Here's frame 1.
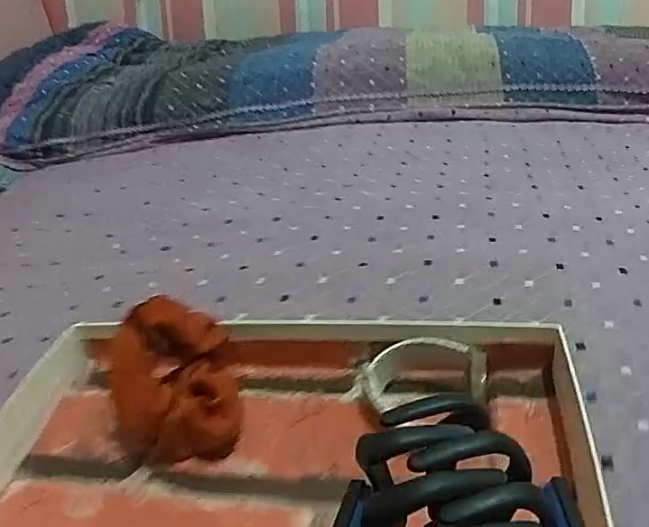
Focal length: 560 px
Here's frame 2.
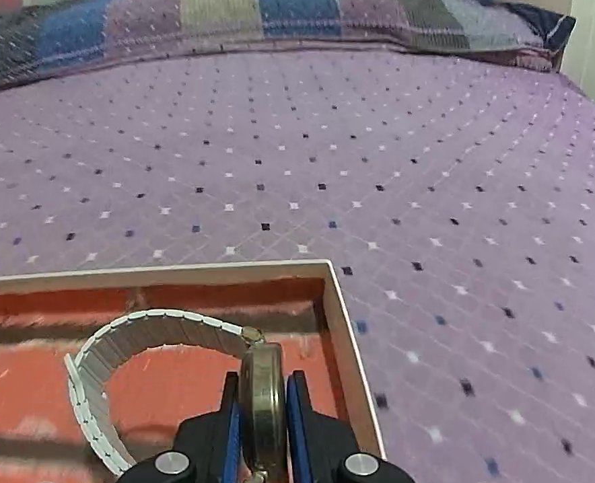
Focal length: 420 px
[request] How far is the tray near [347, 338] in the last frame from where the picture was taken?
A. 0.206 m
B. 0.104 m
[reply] A.
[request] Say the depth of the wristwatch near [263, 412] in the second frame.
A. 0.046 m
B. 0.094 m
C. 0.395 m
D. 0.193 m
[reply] B.
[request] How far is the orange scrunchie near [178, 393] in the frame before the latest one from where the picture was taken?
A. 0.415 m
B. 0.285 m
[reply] B.
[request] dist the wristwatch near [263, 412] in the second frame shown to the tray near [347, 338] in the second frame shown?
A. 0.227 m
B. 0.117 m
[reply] B.
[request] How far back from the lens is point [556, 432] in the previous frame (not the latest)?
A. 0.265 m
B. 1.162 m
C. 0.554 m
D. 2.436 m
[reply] A.
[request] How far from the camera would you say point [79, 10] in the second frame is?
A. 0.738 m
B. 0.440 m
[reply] A.
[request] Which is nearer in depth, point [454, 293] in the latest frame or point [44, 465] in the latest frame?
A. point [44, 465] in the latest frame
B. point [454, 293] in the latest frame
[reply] A.
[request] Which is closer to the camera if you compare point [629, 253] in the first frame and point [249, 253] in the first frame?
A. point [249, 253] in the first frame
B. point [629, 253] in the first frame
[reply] B.
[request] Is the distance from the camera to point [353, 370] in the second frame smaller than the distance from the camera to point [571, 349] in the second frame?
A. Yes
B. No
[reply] A.
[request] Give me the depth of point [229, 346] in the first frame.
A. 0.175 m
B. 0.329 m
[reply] B.
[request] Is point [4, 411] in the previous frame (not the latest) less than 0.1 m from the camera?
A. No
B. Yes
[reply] A.
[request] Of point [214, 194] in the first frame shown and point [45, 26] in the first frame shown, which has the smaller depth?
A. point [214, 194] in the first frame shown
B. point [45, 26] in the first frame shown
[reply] A.
